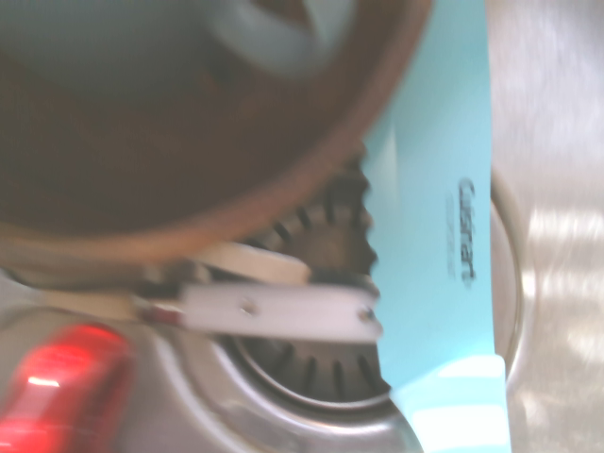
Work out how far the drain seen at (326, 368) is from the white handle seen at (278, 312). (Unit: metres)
0.044 m
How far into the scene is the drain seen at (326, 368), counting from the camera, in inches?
7.9 in
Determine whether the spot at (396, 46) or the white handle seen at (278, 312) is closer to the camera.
the spot at (396, 46)
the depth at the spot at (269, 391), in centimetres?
18.2 cm
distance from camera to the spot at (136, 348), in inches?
6.8 in
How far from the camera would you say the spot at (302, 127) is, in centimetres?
14.1 cm
